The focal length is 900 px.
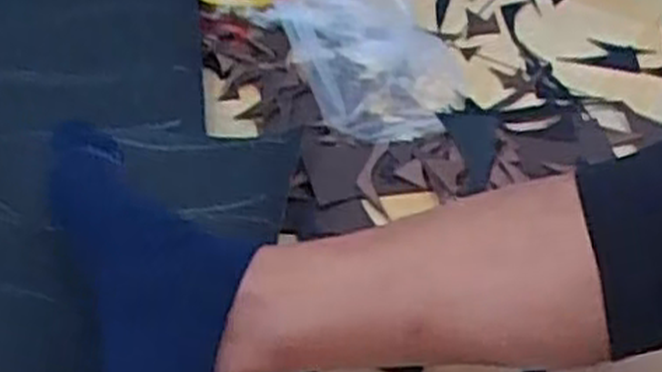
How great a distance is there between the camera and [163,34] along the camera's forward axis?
887 mm

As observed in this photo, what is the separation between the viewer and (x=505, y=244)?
518mm

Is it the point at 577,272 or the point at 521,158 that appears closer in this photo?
the point at 577,272

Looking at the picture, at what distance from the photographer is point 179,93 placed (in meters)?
0.784

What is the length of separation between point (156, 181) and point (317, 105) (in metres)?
0.176

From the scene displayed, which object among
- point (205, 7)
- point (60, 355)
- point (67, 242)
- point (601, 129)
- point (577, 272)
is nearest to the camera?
point (577, 272)

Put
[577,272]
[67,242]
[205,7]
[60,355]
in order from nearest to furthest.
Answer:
[577,272]
[60,355]
[67,242]
[205,7]

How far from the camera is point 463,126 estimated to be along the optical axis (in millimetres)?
759

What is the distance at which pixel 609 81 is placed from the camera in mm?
822

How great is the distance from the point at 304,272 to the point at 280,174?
174 millimetres

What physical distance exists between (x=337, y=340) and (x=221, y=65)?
374 millimetres

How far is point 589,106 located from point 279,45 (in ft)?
0.947

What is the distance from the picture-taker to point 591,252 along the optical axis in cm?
50.8

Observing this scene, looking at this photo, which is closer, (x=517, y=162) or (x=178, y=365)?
(x=178, y=365)

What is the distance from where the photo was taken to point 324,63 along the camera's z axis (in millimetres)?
830

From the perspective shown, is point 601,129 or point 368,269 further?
point 601,129

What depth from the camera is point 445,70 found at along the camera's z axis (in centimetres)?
82.0

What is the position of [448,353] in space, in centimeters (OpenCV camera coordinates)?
(6.9, 9.8, 53.0)

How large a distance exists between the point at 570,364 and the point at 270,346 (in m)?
0.175

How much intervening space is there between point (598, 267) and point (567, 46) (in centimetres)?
40.0

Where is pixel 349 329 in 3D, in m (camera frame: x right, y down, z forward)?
(0.011, 0.083, 0.526)

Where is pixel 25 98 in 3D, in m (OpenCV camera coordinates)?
(-0.253, -0.073, 0.756)

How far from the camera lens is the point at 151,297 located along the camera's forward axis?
2.065 ft
